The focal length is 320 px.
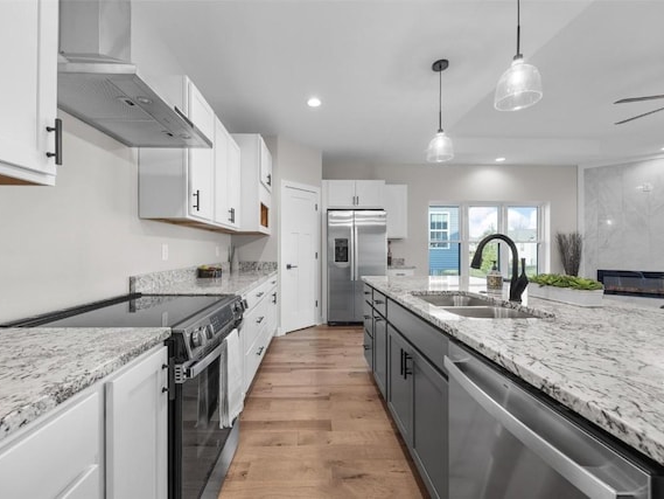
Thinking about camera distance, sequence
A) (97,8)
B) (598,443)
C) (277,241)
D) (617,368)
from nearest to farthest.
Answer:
(598,443) < (617,368) < (97,8) < (277,241)

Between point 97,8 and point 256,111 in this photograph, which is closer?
point 97,8

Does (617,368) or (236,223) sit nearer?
(617,368)

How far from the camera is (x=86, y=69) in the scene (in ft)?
3.39

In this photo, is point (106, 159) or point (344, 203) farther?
point (344, 203)

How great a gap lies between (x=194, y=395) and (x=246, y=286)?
1.09 m

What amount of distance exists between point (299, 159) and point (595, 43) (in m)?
3.26

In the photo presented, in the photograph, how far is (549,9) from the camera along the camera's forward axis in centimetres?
209

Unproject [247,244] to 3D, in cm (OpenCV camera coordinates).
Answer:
(-113, -6, 422)

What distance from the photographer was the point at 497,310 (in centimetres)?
169

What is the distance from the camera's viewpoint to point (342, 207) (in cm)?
513

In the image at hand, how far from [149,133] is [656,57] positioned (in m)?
4.07

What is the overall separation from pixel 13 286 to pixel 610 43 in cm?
409

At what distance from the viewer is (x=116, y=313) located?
1293 mm

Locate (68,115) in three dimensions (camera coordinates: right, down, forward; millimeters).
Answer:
(-1177, -598, 1369)

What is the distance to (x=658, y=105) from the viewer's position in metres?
3.90

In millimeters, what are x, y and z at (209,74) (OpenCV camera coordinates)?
(-1087, -1544, 2767)

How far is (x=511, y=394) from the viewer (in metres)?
0.81

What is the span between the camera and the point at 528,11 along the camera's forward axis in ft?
6.85

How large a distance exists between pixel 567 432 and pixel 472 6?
7.86ft

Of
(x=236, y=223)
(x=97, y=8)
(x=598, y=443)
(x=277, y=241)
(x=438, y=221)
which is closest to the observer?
(x=598, y=443)

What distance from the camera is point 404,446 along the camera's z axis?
1884mm

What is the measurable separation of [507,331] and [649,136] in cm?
586
